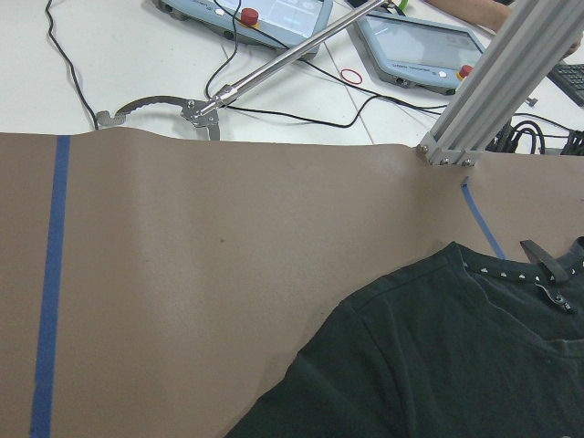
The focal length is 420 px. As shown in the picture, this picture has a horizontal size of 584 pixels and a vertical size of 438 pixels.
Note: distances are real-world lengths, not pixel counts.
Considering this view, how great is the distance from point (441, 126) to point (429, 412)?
295 mm

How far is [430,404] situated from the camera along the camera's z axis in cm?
30.3

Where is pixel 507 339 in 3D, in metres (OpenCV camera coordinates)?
(0.182, 0.100, 0.357)

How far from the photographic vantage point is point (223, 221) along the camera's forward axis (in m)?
0.36

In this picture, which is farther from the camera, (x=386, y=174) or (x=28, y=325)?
(x=386, y=174)

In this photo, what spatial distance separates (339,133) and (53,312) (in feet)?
1.58

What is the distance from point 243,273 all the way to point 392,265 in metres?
0.14

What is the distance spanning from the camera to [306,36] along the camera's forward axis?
744 mm

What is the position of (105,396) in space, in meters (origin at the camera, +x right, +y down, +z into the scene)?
(-0.112, 0.105, 0.254)

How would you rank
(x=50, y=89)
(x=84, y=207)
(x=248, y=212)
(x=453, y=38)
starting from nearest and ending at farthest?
(x=84, y=207) < (x=248, y=212) < (x=50, y=89) < (x=453, y=38)

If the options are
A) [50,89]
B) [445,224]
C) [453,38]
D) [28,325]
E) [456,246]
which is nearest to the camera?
[28,325]

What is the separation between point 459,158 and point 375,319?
0.810 feet

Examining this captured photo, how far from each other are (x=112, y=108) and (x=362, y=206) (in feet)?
1.17

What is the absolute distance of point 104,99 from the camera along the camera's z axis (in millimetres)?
558

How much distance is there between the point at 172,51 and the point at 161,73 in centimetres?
6.0

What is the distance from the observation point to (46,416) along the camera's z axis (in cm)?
24.0

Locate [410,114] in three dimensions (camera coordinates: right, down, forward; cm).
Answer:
(20.5, -18.7, 74.1)

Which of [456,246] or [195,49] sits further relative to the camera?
[195,49]

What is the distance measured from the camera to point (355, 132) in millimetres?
666

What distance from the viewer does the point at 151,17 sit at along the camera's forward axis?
0.69 m

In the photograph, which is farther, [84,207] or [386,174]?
[386,174]

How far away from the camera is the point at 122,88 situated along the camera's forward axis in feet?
1.90

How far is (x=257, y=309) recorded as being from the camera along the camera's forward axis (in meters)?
0.32
